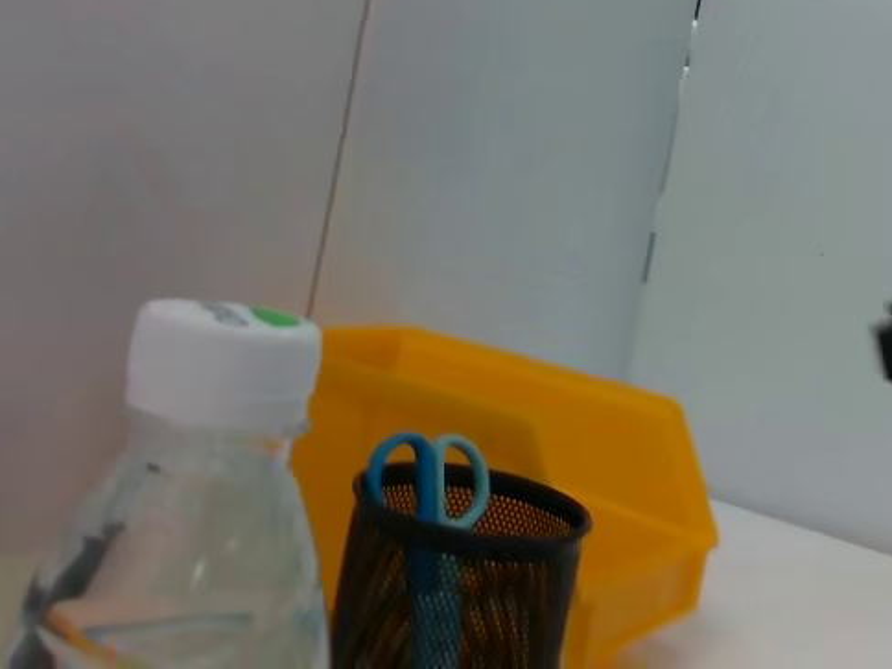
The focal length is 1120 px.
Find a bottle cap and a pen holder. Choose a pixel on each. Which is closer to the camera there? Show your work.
Bottle cap: at (216, 365), depth ~ 19.1 cm
Pen holder: at (434, 596), depth ~ 35.0 cm
Compare the depths: 19.1 < 35.0
Answer: bottle cap
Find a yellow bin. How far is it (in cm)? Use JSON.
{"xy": [601, 439], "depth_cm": 57.9}
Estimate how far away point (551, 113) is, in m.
0.77
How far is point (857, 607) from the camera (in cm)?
68.2
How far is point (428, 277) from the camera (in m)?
0.68
